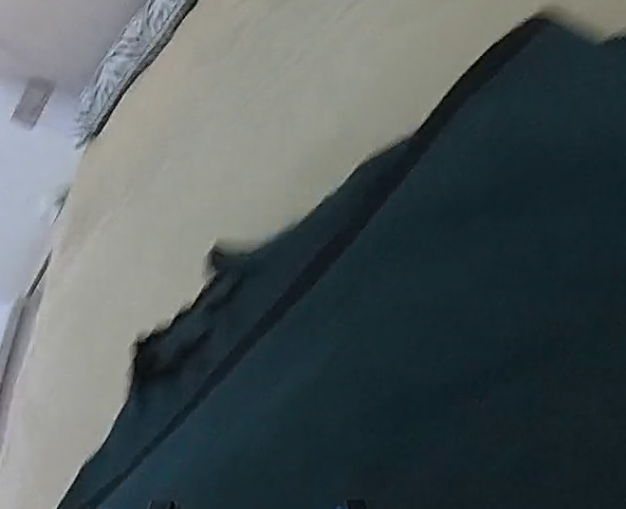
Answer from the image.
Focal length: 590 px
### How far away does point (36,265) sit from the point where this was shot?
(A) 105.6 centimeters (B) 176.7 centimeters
(B) 176.7 centimeters

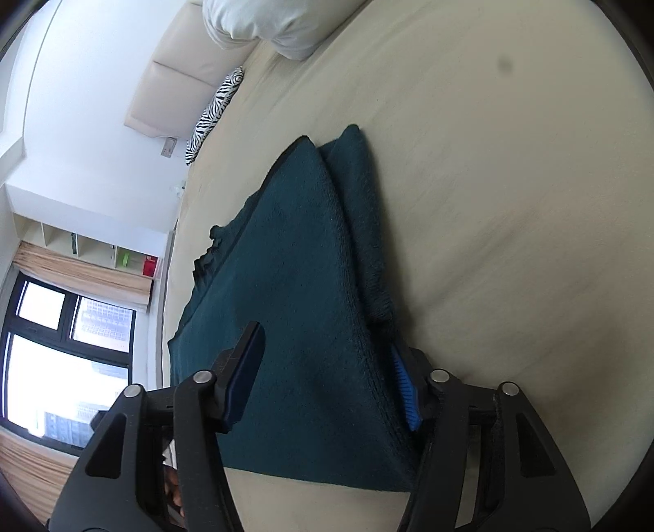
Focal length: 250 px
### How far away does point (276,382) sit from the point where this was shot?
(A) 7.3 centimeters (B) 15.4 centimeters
(B) 15.4 centimeters

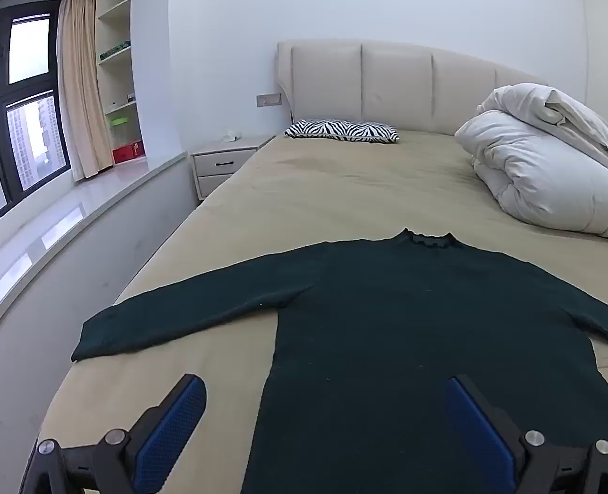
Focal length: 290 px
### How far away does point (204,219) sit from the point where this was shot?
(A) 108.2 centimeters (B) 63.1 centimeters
(B) 63.1 centimeters

